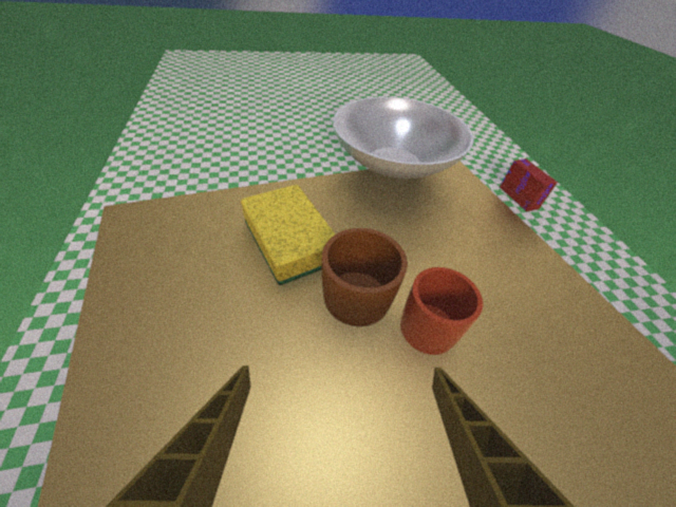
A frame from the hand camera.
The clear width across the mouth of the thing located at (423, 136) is 16.8 cm.
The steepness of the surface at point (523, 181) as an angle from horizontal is 90 deg.
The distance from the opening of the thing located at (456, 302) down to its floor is 4.6 cm.
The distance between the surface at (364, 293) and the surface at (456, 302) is 8.5 cm.
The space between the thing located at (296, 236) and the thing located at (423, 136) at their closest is 7.5 cm.
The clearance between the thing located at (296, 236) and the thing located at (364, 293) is 0.8 cm.
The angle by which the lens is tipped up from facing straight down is 42 deg.
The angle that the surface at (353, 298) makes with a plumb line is 1 deg.
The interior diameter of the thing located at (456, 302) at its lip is 4.3 cm.
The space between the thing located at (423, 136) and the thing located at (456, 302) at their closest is 13.9 cm.
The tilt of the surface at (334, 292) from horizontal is 88 deg.
